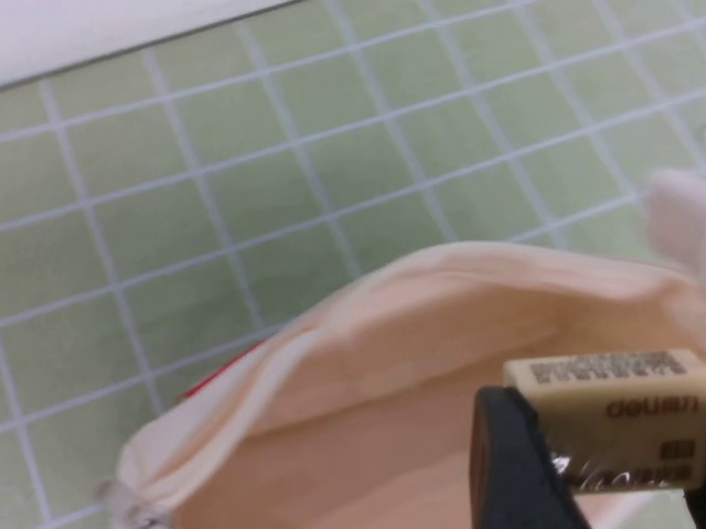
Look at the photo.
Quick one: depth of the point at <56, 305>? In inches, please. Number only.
11.2
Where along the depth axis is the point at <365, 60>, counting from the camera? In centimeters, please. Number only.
35.5
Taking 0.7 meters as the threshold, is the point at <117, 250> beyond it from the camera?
no
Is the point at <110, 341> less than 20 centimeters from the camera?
no
